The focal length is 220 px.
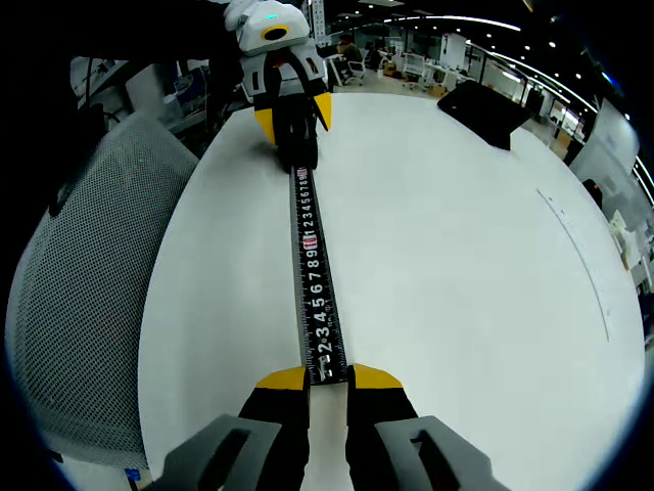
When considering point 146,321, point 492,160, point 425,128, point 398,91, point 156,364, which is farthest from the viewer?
point 398,91

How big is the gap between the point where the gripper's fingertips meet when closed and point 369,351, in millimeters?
23

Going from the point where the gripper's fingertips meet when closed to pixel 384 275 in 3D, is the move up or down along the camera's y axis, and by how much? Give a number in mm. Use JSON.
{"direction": "up", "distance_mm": 51}

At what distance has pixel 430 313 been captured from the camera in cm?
14.0

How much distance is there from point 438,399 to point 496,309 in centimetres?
8.7

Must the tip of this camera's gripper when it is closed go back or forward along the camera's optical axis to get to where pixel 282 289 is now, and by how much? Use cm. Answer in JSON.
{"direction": "forward", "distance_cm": 3.3}

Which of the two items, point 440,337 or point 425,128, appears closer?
point 440,337

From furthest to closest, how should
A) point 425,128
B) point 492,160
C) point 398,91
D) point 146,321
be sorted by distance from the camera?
1. point 398,91
2. point 425,128
3. point 492,160
4. point 146,321

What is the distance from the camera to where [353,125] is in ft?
1.053

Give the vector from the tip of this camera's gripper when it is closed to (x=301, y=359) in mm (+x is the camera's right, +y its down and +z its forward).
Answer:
(-22, 2, 5)

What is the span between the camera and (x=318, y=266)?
162 millimetres

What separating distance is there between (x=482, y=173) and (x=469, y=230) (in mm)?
140

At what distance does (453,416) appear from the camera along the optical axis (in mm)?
98

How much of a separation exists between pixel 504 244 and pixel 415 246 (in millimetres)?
107

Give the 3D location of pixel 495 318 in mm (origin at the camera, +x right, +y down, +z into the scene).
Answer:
(133, 46, 131)

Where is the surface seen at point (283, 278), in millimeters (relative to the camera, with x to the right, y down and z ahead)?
(-35, 14, 164)

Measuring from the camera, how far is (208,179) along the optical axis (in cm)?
25.9

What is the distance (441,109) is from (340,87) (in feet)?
11.405

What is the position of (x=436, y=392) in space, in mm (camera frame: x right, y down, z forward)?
(70, 86, 110)

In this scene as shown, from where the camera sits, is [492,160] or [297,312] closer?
[297,312]

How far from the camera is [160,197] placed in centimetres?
23.7

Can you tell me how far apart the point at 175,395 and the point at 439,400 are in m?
0.190

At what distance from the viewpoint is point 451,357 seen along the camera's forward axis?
12.1 centimetres

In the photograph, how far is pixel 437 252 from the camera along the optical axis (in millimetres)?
167

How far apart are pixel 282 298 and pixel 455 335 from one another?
0.424 ft

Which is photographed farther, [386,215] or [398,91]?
[398,91]

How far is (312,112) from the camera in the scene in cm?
22.8
